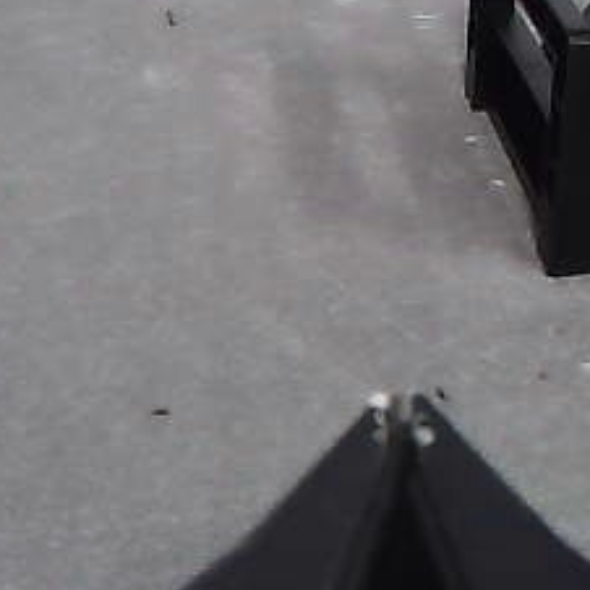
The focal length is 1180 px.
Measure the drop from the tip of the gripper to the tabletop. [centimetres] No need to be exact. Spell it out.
Twelve centimetres.
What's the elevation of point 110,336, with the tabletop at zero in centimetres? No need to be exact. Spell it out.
Zero centimetres.
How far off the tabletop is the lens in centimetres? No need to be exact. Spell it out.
Twenty-one centimetres.
